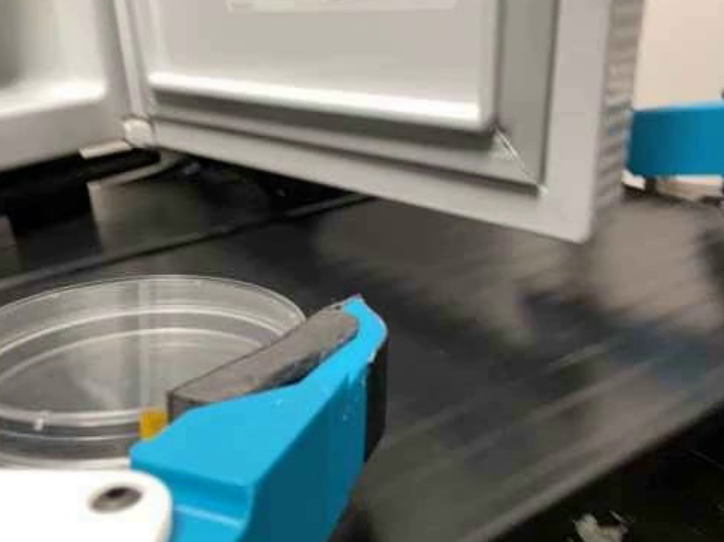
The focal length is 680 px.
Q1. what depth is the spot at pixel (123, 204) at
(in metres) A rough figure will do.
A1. I'd estimate 0.46 metres.

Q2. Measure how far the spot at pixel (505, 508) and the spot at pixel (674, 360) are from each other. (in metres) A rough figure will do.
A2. Roughly 0.10 metres.

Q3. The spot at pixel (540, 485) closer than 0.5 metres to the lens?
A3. Yes

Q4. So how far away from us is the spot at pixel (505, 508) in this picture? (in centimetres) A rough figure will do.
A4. It's roughly 19 centimetres from the lens.

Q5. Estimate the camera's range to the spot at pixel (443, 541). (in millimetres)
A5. That's 179 millimetres.

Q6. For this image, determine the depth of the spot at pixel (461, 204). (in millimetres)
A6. About 289 millimetres from the camera.

